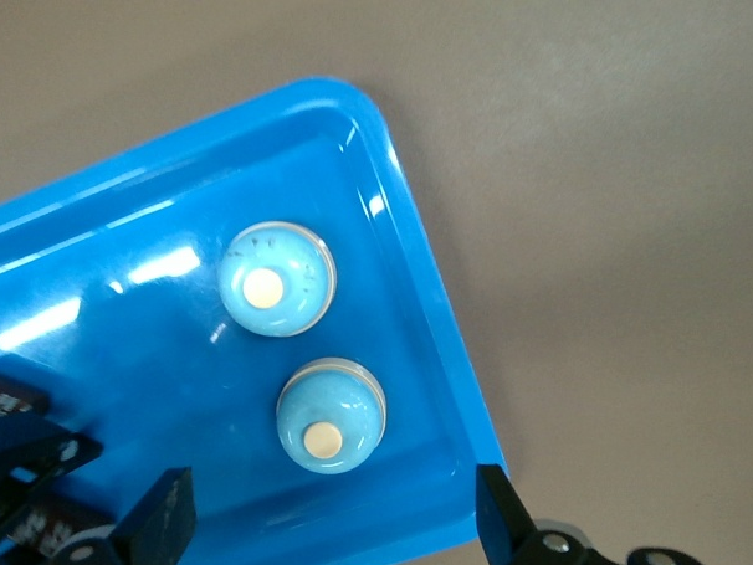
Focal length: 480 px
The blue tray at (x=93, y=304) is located 20.3 centimeters from the end effector's fingertips.
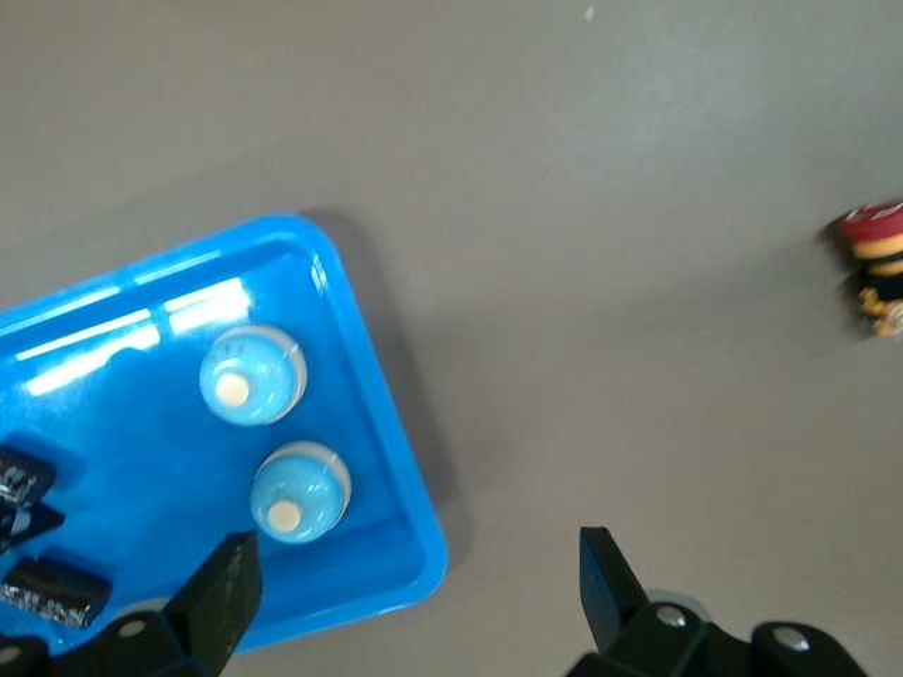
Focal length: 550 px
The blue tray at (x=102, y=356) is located 30.4 centimeters from the end effector's fingertips.
